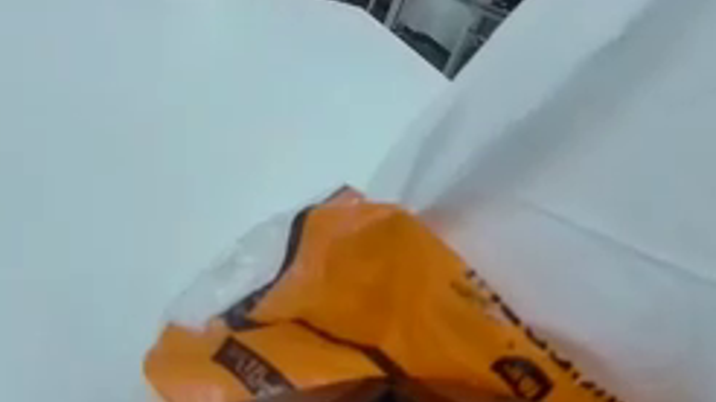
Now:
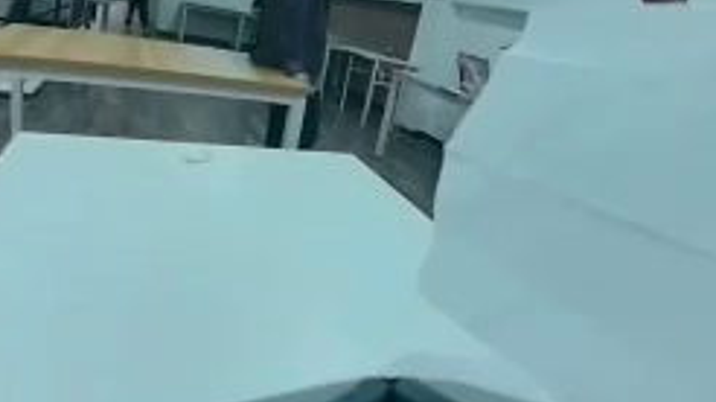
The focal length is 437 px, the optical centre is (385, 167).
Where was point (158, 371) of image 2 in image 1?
[91, 148]
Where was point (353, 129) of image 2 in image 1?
hidden
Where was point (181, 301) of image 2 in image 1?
[139, 86]
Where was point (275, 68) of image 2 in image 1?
out of view
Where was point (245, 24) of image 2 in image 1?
out of view
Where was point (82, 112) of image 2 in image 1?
out of view
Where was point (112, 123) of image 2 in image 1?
out of view
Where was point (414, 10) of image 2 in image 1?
out of view
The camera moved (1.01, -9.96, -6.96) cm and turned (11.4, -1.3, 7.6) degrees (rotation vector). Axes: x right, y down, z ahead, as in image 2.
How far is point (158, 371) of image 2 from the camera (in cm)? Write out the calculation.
In image 1: (91, 148)
Lens distortion: too large to triangulate
Depth by eye ≈ 29.7 cm
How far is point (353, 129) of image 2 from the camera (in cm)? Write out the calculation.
In image 1: hidden, so can't triangulate
Depth by eye ≈ 387.3 cm
